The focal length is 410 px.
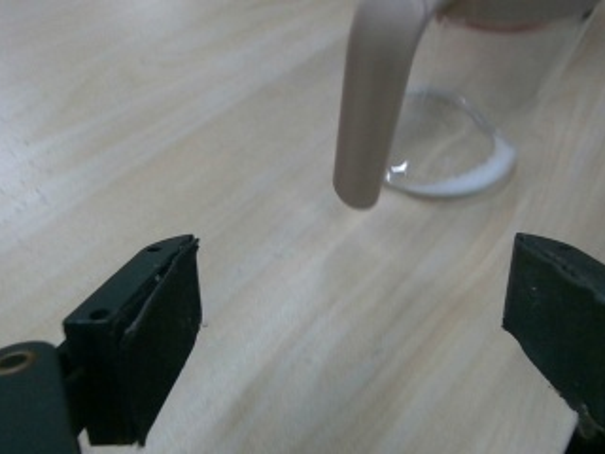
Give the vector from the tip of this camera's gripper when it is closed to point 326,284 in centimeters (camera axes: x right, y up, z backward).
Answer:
(-0.6, -1.4, -3.7)

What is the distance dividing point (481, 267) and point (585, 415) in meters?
0.09

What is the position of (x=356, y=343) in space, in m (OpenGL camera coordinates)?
(0.018, -0.039, -0.136)

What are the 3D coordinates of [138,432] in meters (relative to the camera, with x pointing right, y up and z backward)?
(-0.027, -0.033, -0.068)

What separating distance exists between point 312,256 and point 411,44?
84mm

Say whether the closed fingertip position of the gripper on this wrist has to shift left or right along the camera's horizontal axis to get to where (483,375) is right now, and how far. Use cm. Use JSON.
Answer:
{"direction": "right", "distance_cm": 4.3}

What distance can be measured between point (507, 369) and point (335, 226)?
0.08 metres

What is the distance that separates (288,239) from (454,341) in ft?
0.23

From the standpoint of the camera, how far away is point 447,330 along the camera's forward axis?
138mm

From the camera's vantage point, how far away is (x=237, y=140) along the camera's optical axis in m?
0.20

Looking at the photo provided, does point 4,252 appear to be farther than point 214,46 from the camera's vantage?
No

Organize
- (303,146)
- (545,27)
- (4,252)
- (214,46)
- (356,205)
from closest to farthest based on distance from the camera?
(545,27) → (356,205) → (4,252) → (303,146) → (214,46)

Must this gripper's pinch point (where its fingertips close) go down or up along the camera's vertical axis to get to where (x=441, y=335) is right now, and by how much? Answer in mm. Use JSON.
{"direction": "down", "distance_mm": 29}

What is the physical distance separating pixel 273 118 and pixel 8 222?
4.79 inches

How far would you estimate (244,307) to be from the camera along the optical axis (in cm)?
14.5

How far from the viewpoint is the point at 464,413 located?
0.12m

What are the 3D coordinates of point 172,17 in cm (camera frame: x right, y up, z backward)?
(-8.3, 13.4, -26.7)

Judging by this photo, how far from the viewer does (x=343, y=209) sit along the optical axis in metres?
0.17

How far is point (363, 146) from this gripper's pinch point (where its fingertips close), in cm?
3.3

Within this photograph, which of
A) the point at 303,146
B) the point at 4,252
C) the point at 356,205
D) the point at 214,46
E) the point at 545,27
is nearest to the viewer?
the point at 545,27

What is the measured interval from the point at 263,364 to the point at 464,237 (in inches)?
3.59

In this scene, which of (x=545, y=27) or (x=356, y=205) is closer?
(x=545, y=27)

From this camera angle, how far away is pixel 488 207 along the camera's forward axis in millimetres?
170

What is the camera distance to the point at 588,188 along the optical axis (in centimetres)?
17.5

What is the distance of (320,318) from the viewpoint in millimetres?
142

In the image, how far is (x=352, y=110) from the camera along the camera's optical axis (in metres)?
0.12

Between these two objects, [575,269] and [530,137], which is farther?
[530,137]
